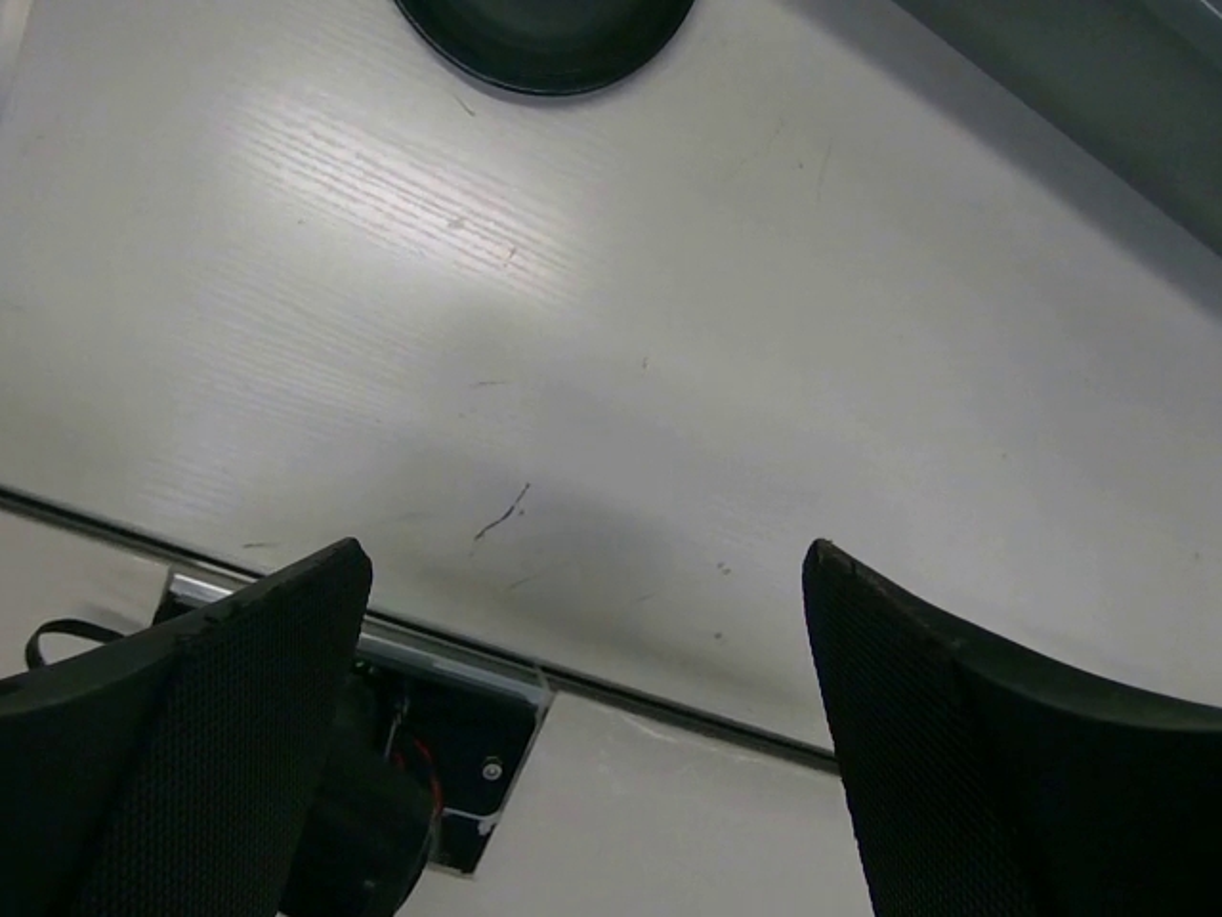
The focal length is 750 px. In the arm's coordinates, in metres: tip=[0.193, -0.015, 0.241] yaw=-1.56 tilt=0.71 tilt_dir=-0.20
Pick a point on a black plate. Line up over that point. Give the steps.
Black plate: at (524, 46)
Going straight down, the gripper lands at: (516, 411)
Offset right in the picture ≈ 0.005 m
Offset up in the picture ≈ 0.166 m
Picture right, in the arm's axes = (cos(yaw), sin(yaw)) = (cos(-1.56), sin(-1.56)) = (0.011, -1.000)
Picture up, in the arm's axes = (-sin(yaw), cos(yaw)) = (1.000, 0.011)
Move = offset right × picture right + offset up × picture up = 0.005 × (0.011, -1.000) + 0.166 × (1.000, 0.011) = (0.166, -0.003) m
Target = tip + move = (0.193, -0.015) + (0.166, -0.003) = (0.359, -0.018) m
Distance to move = √(0.166² + (-0.003)²) = 0.166 m
Lined up before the move (within 0.02 m)? 0.166 ≥ 0.02, so no
